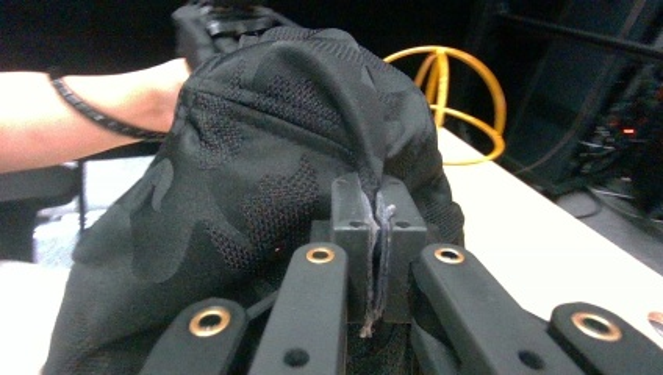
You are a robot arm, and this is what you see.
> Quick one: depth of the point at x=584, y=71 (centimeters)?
approximately 133.9 centimeters
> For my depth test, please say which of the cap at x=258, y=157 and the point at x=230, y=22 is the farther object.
the point at x=230, y=22
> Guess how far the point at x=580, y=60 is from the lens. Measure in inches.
approximately 52.7 inches
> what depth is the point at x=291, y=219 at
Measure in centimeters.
approximately 10.1 centimeters
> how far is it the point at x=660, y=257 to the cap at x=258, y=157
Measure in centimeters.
approximately 197.6 centimeters
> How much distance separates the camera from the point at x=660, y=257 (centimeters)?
approximately 144.0 centimeters
